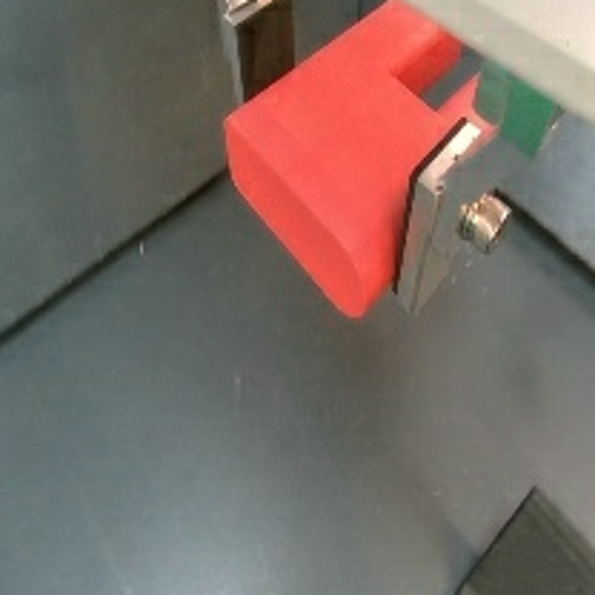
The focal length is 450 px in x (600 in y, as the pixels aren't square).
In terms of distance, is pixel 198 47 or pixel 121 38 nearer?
pixel 121 38

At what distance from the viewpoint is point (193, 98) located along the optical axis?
0.259 metres

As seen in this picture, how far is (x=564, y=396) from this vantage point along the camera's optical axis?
0.219 m

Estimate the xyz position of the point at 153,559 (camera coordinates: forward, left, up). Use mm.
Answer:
(188, 60, -81)

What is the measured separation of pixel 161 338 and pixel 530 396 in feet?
0.616

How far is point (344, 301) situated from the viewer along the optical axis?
0.132 metres

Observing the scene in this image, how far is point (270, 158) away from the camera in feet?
0.435

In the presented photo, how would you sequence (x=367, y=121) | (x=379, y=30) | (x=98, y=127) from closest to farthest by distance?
(x=367, y=121) < (x=379, y=30) < (x=98, y=127)

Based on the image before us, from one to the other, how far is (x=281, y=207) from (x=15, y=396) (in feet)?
0.536

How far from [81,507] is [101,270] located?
0.096 meters

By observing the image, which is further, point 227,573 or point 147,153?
point 147,153

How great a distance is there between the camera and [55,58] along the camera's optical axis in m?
0.223

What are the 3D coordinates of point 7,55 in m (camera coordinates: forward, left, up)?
(0.214, 0.138, 0.086)

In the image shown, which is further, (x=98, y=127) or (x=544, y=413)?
(x=98, y=127)

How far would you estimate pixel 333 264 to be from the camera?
0.419 ft

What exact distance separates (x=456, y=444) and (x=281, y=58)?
15.0 cm

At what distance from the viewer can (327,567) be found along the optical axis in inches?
7.32

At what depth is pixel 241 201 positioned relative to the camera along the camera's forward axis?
27.2 centimetres

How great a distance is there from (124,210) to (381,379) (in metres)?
0.154

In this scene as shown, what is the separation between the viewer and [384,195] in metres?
0.125

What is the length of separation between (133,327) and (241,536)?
9.9cm

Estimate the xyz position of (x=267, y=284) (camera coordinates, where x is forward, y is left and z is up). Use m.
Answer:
(0.246, 0.016, 0.005)

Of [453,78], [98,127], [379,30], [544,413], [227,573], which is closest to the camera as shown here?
[379,30]
